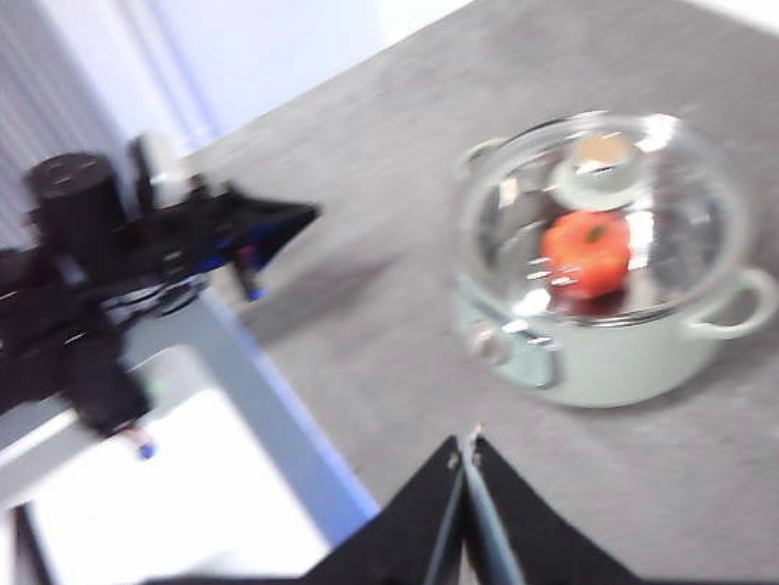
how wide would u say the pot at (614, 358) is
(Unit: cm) ~24.7 centimetres
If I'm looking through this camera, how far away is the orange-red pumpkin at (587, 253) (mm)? ~551 millimetres
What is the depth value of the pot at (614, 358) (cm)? ~48.8 centimetres
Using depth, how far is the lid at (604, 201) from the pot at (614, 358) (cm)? ~12.0 centimetres
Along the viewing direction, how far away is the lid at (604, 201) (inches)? ~19.5 inches
